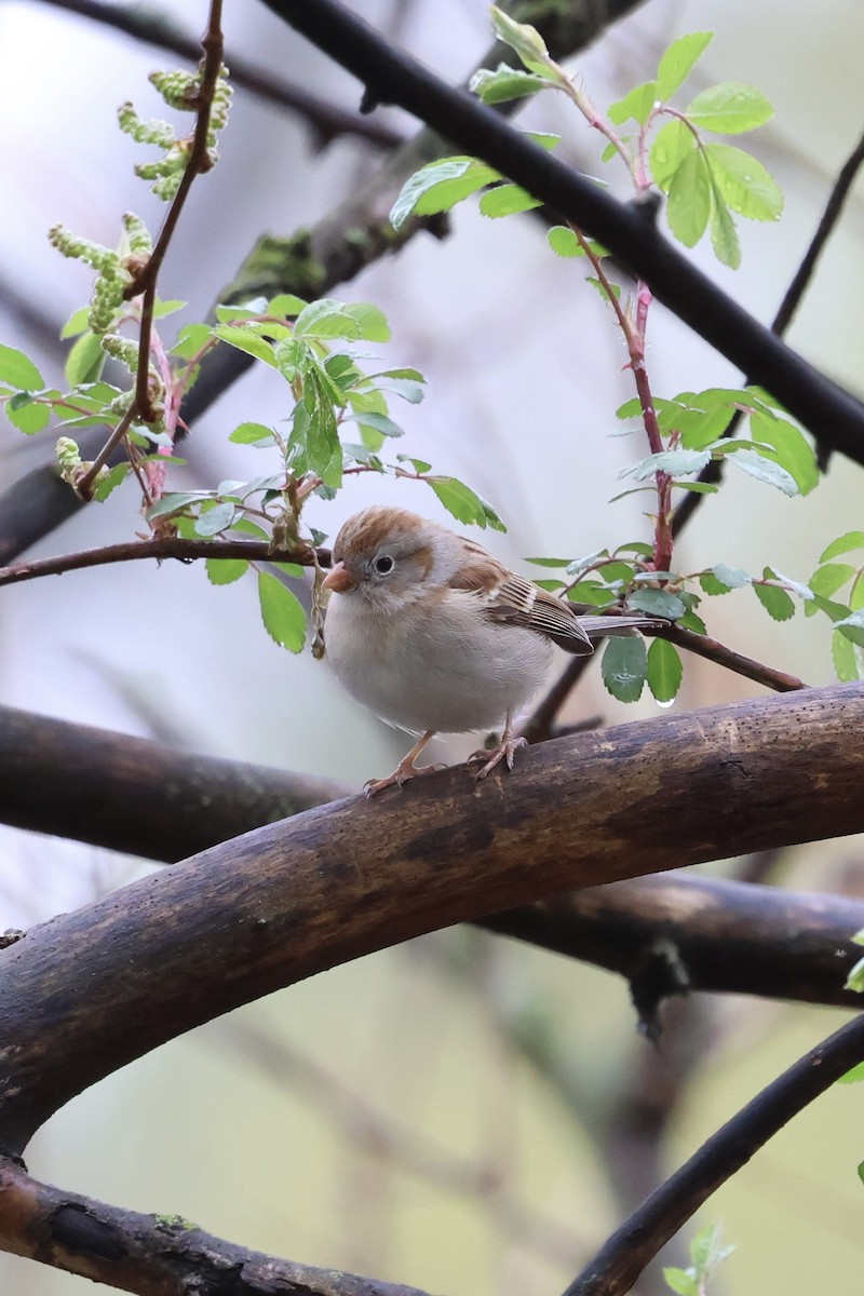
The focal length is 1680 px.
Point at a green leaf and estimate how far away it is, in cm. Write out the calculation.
Location: (441, 187)
Edges: (390, 212), (488, 166)
Apparent size = √((488 - 390)² + (212 - 166)²) = 108 px
Real size ≈ 2.6 cm
Depth = focal length · real size / apparent size = 1680 · 2.6 / 108 = 40.4 cm
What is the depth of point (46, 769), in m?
0.51
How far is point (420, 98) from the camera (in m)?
0.34
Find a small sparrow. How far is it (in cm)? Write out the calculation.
Location: (443, 633)
Edges: (329, 572), (539, 685)
Apparent size = √((539 - 329)² + (685 - 572)²) = 238 px
Real size ≈ 6.6 cm
Depth = focal length · real size / apparent size = 1680 · 6.6 / 238 = 46.6 cm
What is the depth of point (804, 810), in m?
0.41
